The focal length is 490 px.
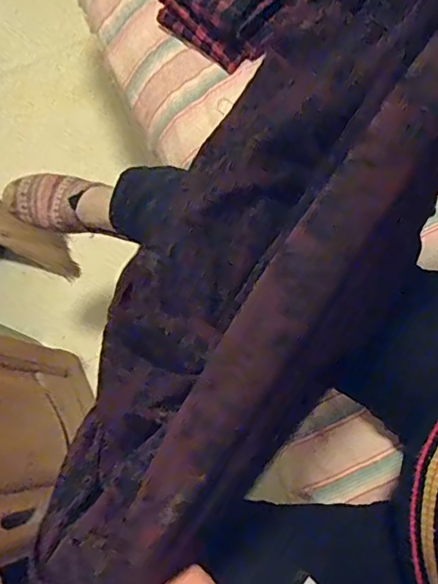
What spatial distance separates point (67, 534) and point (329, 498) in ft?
1.126

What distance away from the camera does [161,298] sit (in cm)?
35.3

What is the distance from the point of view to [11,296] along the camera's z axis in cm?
128.4

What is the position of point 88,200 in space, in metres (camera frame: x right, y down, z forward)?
(-0.177, -0.127, 0.828)

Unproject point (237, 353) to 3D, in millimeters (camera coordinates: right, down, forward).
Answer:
(13, 33, 249)

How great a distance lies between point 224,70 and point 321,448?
513mm

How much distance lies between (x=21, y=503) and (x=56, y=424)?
19.0 cm

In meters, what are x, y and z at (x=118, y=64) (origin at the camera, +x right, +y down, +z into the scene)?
(-0.126, -0.322, 0.813)

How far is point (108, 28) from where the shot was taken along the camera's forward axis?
0.816 m

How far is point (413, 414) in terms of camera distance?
0.487 metres

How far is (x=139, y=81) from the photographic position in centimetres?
79.9

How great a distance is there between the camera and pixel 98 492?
33.6 cm

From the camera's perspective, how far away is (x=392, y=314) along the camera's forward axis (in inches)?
19.39

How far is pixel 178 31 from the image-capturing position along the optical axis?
0.732 m

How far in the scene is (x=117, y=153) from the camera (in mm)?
1408

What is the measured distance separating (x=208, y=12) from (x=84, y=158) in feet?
2.830
